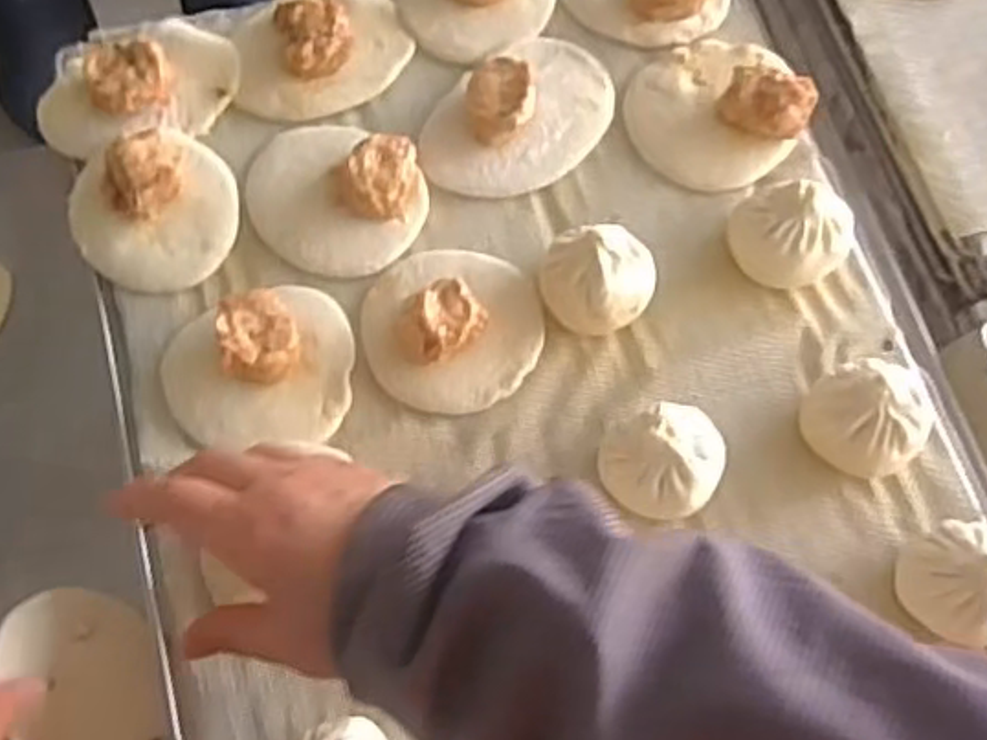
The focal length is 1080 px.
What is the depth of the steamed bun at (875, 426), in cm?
50.5
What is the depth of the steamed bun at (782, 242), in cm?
54.2
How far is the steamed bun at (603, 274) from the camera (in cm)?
53.7
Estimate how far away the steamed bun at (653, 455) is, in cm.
50.5
